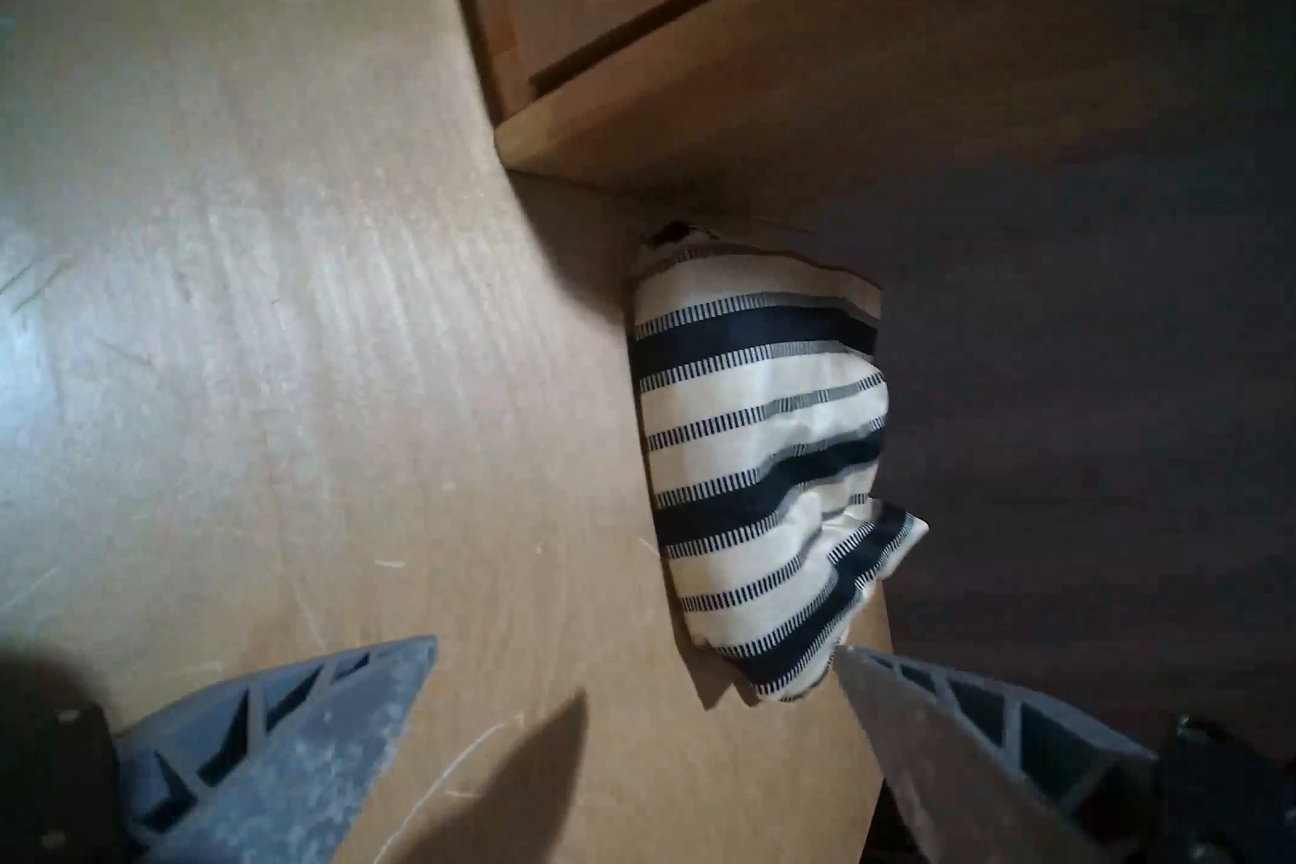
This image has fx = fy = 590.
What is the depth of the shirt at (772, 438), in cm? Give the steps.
Actual size: about 17.7 cm
Endpoints: (732, 234), (821, 681)
Size in pixels = sqrt((821 - 732)^2 + (681 - 234)^2) = 456 px
Depth = focal length * actual size / size in pixels = 590 * 17.7 / 456 = 22.9 cm
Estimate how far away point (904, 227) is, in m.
0.851
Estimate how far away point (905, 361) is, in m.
0.897
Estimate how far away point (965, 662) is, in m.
0.965
